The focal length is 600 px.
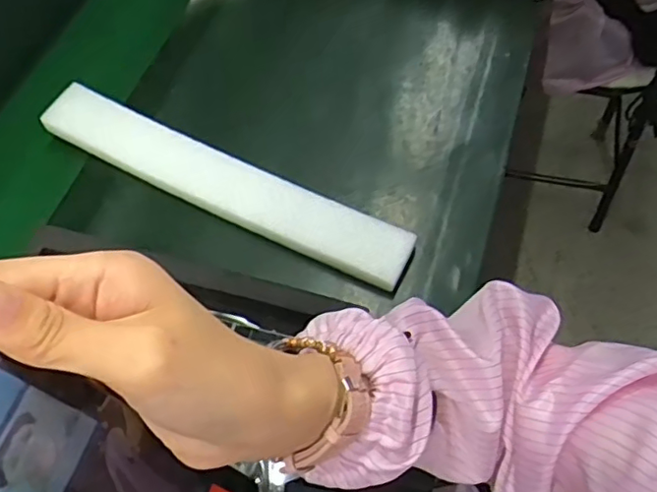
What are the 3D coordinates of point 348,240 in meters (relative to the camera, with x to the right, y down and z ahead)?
(0.018, -0.005, 0.530)

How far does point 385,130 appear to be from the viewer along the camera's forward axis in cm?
61.2

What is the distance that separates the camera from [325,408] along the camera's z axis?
0.239 metres

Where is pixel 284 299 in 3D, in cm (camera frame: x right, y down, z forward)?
(-3.6, 4.4, 49.0)

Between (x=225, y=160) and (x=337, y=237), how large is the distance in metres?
0.135

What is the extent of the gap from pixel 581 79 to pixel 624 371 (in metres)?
0.870

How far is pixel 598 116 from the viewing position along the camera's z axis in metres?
1.430

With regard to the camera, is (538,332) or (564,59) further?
(564,59)

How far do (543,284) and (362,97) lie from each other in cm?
98.6

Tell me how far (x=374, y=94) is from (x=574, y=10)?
1.476 ft

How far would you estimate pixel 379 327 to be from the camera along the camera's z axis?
10.62 inches

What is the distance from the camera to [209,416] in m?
0.198

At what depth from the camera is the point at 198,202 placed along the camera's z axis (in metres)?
0.571

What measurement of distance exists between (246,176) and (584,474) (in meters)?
0.378

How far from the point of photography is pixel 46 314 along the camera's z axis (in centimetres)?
18.3

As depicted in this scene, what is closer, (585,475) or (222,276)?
(585,475)

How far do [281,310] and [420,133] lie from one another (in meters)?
0.239

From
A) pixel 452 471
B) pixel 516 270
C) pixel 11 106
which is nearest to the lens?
pixel 452 471

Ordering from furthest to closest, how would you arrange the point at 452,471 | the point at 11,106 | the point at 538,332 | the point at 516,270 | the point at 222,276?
1. the point at 516,270
2. the point at 11,106
3. the point at 222,276
4. the point at 538,332
5. the point at 452,471

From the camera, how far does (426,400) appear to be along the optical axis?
0.883ft

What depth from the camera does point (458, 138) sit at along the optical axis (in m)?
0.610

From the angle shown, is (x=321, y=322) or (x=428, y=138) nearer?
(x=321, y=322)

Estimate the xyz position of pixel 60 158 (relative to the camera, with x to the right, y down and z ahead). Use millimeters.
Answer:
(-271, -88, 609)
